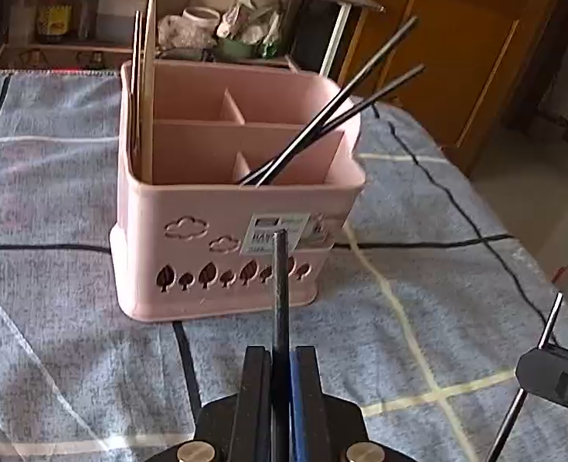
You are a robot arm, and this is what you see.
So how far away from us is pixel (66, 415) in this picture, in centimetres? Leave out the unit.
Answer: 23.5
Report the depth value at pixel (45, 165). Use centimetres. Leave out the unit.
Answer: 38.2
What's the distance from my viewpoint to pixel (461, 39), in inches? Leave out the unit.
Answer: 61.2
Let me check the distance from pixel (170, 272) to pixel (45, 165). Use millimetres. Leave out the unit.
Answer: 185
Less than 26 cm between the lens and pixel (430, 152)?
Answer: no
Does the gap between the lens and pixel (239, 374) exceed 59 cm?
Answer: no
